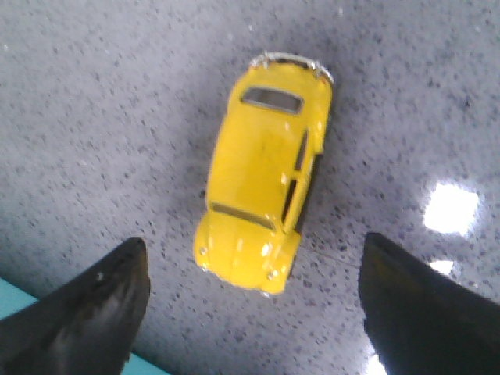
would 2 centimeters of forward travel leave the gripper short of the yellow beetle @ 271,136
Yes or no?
yes
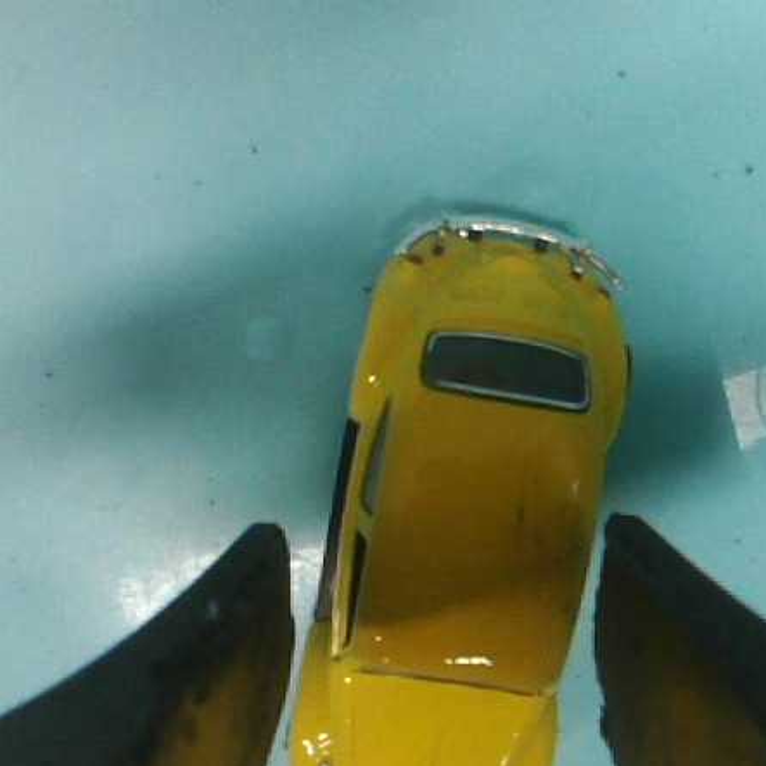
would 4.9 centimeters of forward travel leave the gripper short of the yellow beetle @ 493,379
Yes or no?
no
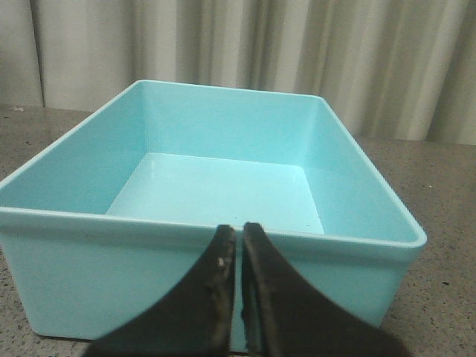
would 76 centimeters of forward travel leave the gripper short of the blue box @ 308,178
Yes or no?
no
